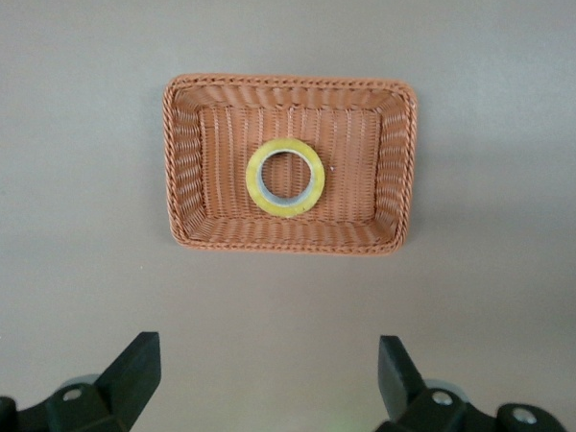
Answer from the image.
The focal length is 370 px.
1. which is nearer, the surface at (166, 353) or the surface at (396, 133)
The surface at (396, 133).
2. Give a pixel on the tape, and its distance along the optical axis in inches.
(252, 180), 21.3 inches
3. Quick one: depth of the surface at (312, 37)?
21.1 inches.
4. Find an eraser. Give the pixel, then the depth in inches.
Not in the image.
